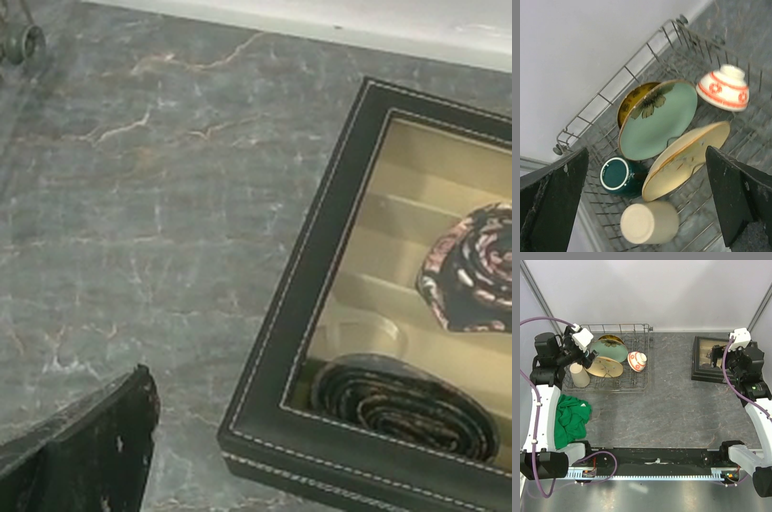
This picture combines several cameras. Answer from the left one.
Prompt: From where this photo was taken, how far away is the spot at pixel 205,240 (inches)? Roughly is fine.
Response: Somewhere near 20 inches.

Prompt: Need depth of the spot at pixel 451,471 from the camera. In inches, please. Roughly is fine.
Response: I'd estimate 14 inches.

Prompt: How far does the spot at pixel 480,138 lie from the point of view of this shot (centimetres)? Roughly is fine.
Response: Roughly 45 centimetres.

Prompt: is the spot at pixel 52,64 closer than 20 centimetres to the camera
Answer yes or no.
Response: no

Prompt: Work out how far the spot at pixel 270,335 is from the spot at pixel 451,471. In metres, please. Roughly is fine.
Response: Roughly 0.11 metres in a straight line.

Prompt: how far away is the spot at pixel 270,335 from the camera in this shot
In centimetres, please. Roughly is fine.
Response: 39 centimetres, roughly.

